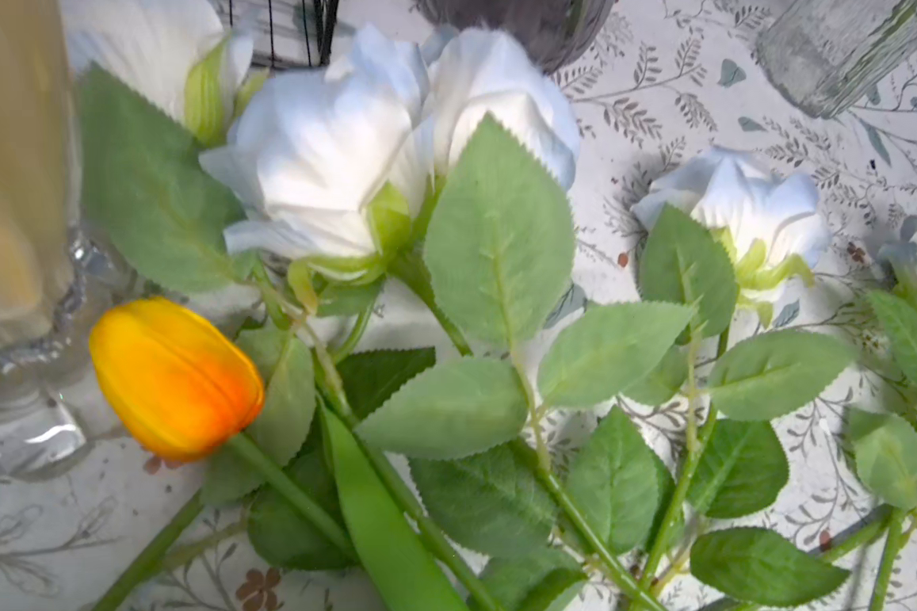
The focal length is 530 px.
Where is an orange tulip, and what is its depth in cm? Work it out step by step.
Position in the image: (176, 379)
Edge pixels: (123, 305), (224, 442)
Apparent size = sqrt((224 - 123)^2 + (442 - 305)^2) = 170 px
Actual size: about 4.3 cm
Distance from the camera = focal length * actual size / apparent size = 530 * 4.3 / 170 = 13.4 cm
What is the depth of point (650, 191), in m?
0.254
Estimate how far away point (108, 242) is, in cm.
16.1
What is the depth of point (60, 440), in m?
0.153
